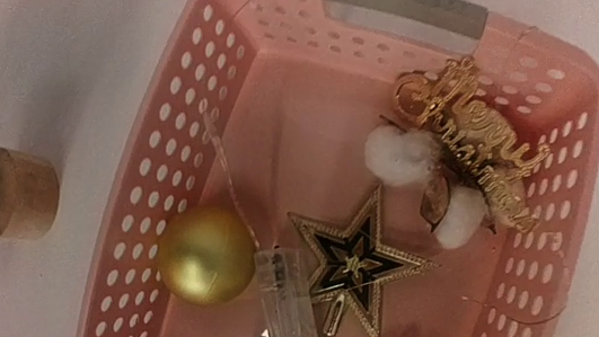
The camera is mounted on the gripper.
Input: Estimate the distance from the camera to the matte gold ball. Answer in millimetres. Answer in JSON.
Output: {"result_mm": 196}
Input: Quick check: the matte gold ball wider than 36 mm? Answer in JSON.
Output: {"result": true}
Input: For the gold script ornament and the star topper, whose distance to the camera is larger? Answer in JSON.
Output: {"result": "star topper"}
Input: Give the depth of the grey handle relative to the camera. Answer in millimetres. Answer in JSON.
Output: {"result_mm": 152}
